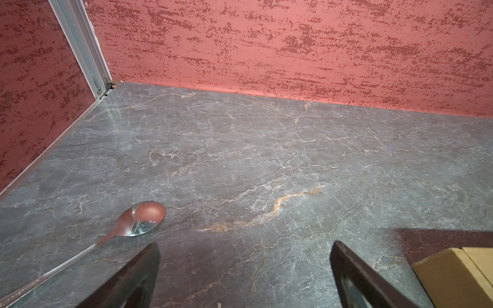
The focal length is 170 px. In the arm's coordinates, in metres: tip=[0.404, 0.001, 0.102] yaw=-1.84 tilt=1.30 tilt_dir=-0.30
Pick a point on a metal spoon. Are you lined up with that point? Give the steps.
Metal spoon: pixel (138, 219)
Where the gripper would land if lowered straight down: (230, 294)
Gap right in the image ≈ -0.102 m
Gap up in the image ≈ 0.057 m
Image right, in the arm's axes = (cos(yaw), sin(yaw)) = (cos(-1.84), sin(-1.84)) = (-0.266, -0.964)
Image up, in the arm's axes = (-sin(yaw), cos(yaw)) = (0.964, -0.266)
Move = gap right * image right + gap up * image up = -0.102 * (-0.266, -0.964) + 0.057 * (0.964, -0.266) = (0.082, 0.083) m
Goal = tip + move = (0.404, 0.001) + (0.082, 0.083) = (0.486, 0.084) m
Distance to move = sqrt(0.082^2 + 0.083^2) = 0.117 m
Lined up (within 0.02 m)? 0.117 >= 0.02, so no
